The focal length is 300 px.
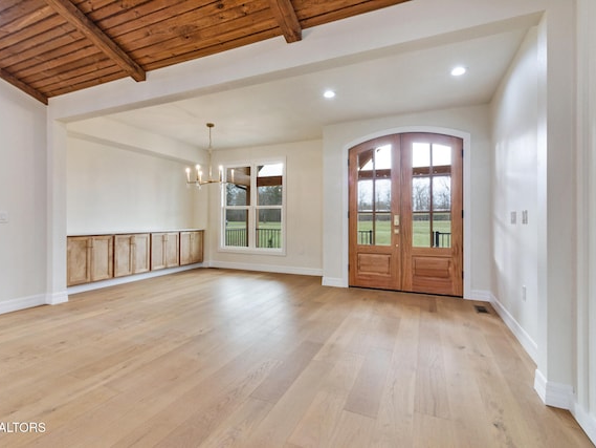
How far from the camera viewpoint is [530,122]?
103 inches

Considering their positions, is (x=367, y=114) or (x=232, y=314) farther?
(x=367, y=114)

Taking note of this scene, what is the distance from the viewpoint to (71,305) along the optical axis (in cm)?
376

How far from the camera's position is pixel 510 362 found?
7.95 feet

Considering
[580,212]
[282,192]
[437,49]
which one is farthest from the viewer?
[282,192]

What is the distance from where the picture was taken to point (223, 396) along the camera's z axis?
6.06ft

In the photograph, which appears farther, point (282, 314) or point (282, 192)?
point (282, 192)

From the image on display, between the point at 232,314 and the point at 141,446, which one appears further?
the point at 232,314

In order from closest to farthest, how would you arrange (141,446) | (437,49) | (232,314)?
(141,446)
(437,49)
(232,314)

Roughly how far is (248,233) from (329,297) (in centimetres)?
301

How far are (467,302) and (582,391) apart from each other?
2.57 metres

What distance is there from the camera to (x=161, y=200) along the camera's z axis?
634 centimetres

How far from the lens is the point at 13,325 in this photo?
3.00 m

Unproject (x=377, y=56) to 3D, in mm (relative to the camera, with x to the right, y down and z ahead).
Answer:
(627, -1333, 2414)

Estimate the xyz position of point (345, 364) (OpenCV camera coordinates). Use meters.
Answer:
(0.36, 1.08, 2.31)

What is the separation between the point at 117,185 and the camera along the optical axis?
5417mm

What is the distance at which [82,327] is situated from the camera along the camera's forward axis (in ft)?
9.76

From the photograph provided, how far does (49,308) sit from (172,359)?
97.0 inches

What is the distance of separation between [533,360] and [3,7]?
559 cm

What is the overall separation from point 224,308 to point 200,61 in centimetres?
278

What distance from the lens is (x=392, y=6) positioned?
2.25 meters

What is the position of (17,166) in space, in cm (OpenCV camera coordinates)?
(-348, -71, 356)

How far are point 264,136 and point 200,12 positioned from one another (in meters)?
3.33
